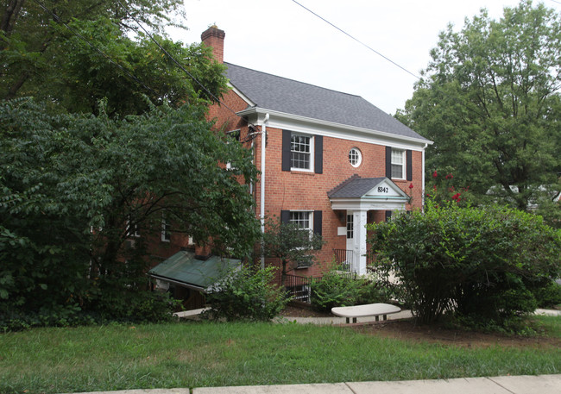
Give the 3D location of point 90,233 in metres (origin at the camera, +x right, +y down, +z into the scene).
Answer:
(-3.57, 0.68, 7.35)

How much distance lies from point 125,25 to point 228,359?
12.9 m

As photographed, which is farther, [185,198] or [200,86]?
[200,86]

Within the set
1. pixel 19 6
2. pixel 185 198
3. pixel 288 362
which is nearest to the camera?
pixel 288 362

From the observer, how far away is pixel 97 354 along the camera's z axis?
4762 mm

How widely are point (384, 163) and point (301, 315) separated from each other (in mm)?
8724

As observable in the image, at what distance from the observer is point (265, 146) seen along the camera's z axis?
45.3 feet

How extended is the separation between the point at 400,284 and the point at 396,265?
0.66 m

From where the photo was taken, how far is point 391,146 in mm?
17984

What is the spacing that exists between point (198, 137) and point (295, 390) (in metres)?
5.31

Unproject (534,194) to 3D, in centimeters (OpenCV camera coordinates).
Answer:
(1270, -13, 1961)

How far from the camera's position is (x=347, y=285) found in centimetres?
1220

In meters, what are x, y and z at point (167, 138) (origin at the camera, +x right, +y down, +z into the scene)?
(-2.15, -1.11, 7.43)

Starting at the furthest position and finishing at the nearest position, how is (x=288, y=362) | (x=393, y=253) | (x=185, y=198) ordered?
(x=185, y=198) > (x=393, y=253) > (x=288, y=362)

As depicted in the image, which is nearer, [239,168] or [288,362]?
[288,362]

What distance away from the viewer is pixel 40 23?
12.5 m

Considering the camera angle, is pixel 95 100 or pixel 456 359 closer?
pixel 456 359

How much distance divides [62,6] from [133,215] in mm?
7316

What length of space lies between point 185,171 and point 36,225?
2701 mm

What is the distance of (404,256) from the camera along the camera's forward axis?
275 inches

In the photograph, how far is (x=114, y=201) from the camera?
827 centimetres

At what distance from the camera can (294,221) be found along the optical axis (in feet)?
48.2

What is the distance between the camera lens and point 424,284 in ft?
24.5
